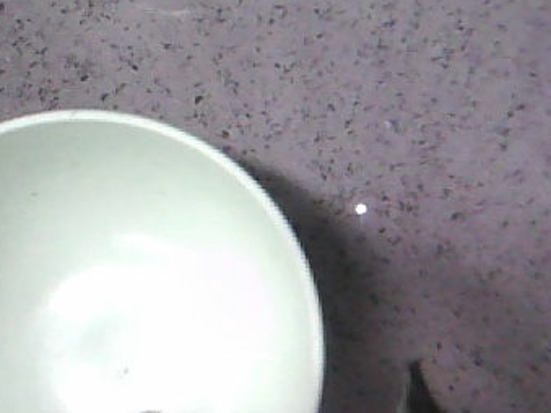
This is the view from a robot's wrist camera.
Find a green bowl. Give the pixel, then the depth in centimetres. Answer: (65, 348), 25.0cm
